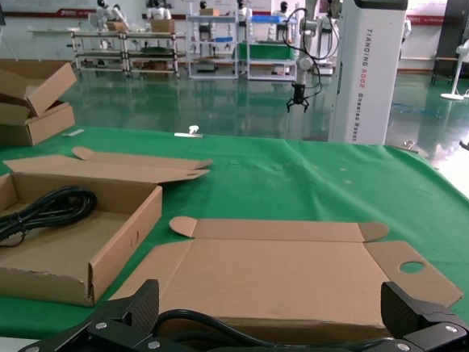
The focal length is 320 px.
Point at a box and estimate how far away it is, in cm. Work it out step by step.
Location: (284, 281)
Endpoints: (129, 276), (455, 286)
Apparent span = sqrt((455 - 129)^2 + (286 - 276)^2) = 326 px
Real span: about 34.6 cm
Depth = focal length * real span / apparent span = 320 * 34.6 / 326 = 34.0 cm
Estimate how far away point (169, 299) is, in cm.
29.1
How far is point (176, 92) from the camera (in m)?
4.44
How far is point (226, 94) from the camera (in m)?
4.36
